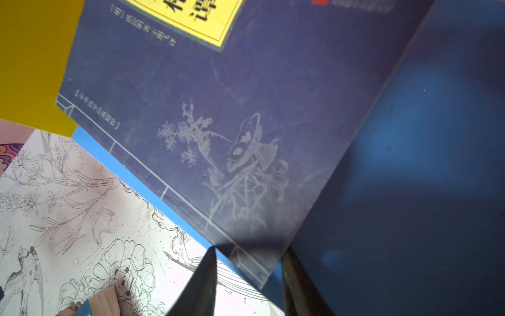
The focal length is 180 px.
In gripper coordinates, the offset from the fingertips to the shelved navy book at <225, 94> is one centimetre left, seven centimetres up and three centimetres forward.
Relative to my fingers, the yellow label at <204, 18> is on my left.
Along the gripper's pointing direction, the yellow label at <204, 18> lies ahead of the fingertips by six centimetres.
